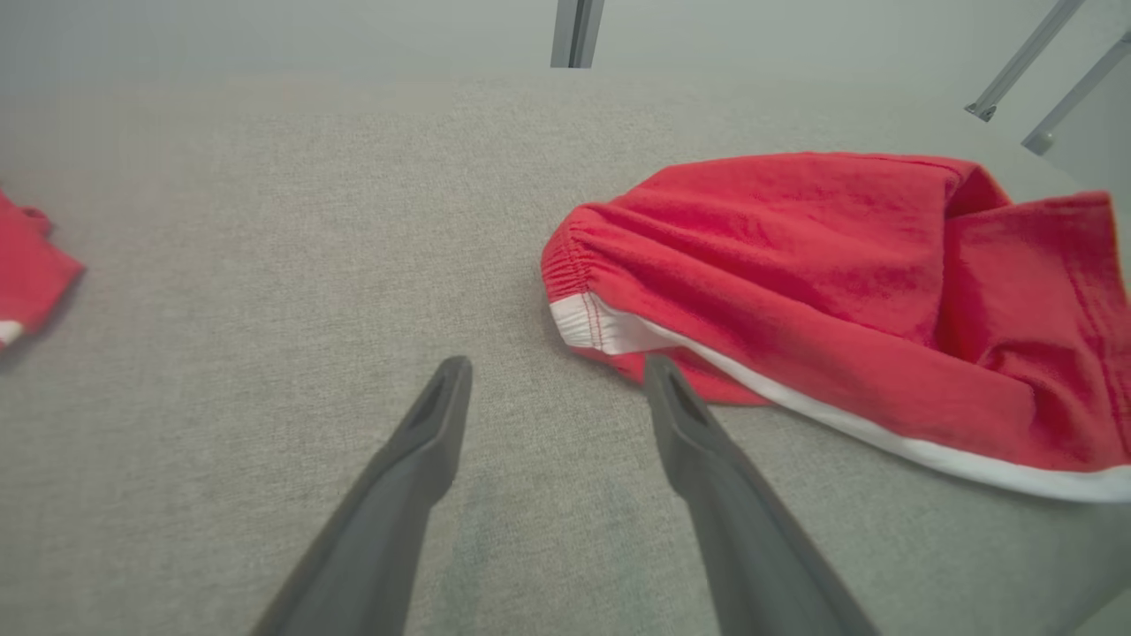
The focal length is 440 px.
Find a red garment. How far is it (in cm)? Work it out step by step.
Pixel: (869, 294)
Endpoints: (826, 423), (887, 155)
Apparent size = √((887 − 826)² + (423 − 155)²) = 275 px
True size ≈ 11.7 cm
Depth = focal length × true size / apparent size = 440 × 11.7 / 275 = 18.7 cm
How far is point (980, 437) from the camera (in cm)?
17.9
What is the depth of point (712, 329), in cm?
17.1
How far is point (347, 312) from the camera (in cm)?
18.3
